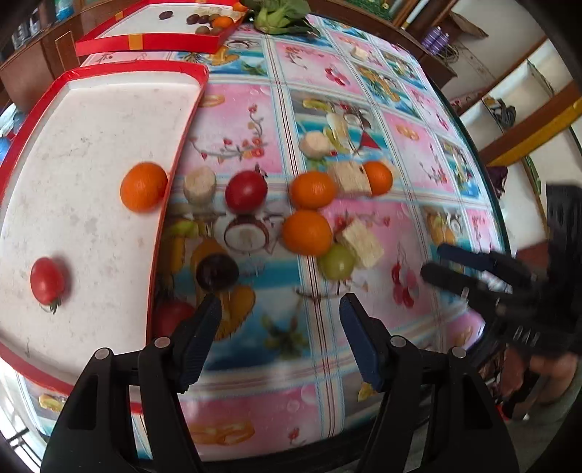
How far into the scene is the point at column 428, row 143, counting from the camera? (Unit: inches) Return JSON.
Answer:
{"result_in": 11}
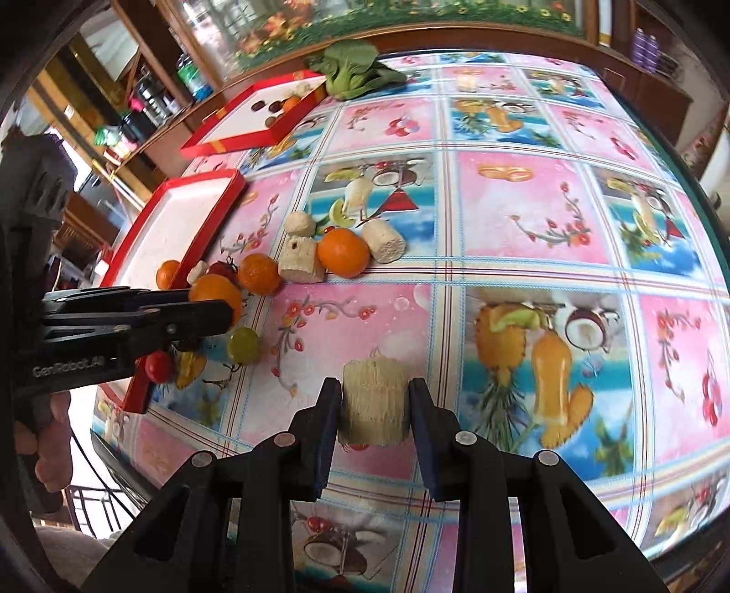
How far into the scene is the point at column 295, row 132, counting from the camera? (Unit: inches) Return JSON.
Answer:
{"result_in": 13}
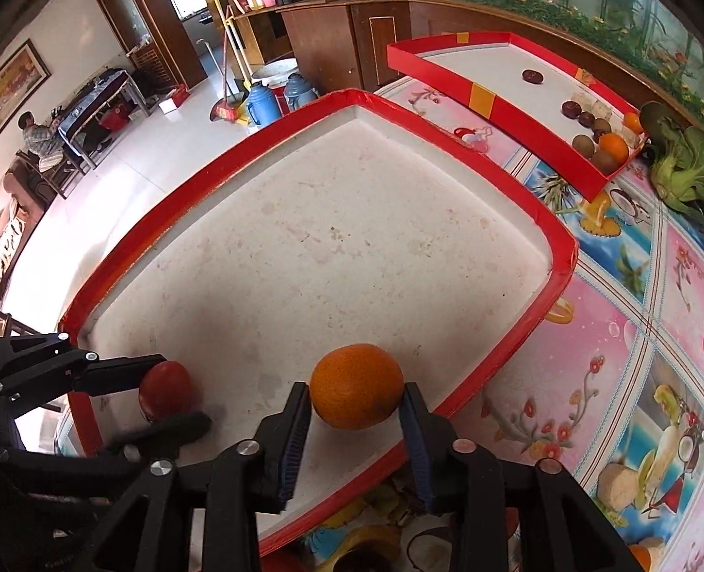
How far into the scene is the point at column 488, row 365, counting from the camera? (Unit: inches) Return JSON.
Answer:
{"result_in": 5}
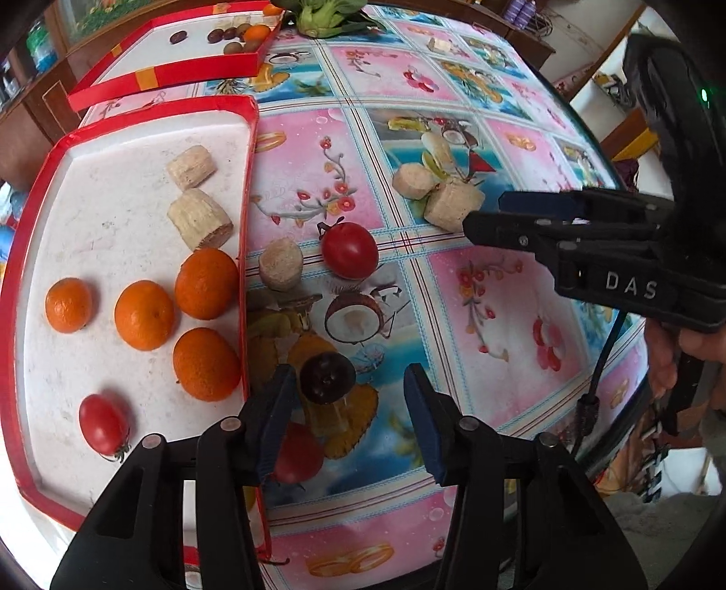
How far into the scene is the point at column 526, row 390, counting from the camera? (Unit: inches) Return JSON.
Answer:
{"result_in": 6}
